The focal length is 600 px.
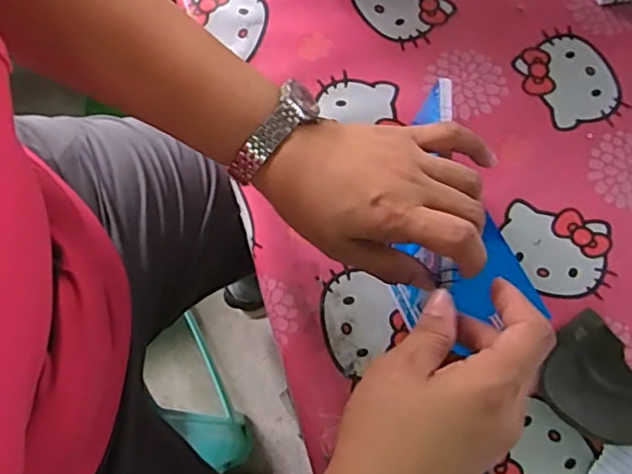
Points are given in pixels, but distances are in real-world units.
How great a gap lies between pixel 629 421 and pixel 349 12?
0.375 m

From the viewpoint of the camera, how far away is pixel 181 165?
1.691 ft

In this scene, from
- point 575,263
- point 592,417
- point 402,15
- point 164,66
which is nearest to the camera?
point 164,66

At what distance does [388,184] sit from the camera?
324 mm

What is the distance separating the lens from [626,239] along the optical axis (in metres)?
0.460

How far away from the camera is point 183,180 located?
51.5 cm

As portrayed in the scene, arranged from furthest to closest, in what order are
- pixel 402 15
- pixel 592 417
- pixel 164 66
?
1. pixel 402 15
2. pixel 592 417
3. pixel 164 66

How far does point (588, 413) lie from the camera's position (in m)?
0.408

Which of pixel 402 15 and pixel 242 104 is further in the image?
pixel 402 15

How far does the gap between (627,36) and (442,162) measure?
0.922 feet

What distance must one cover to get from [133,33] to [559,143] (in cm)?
33.5

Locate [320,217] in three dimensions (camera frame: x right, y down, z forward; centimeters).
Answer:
(0.3, -1.1, 33.0)

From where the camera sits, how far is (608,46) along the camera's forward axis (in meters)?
0.508

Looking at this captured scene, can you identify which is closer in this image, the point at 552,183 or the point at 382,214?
the point at 382,214

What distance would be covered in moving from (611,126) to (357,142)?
0.839ft

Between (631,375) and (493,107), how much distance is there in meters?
0.222

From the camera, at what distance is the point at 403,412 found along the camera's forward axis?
0.272 m

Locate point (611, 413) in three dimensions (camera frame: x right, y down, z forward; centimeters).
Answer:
(19.9, 11.9, 41.3)

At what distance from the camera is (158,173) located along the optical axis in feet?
1.658

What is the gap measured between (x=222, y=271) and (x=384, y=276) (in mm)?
297

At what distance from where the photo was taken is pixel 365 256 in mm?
339

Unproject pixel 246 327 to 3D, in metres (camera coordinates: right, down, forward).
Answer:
(-0.133, 0.173, 1.133)
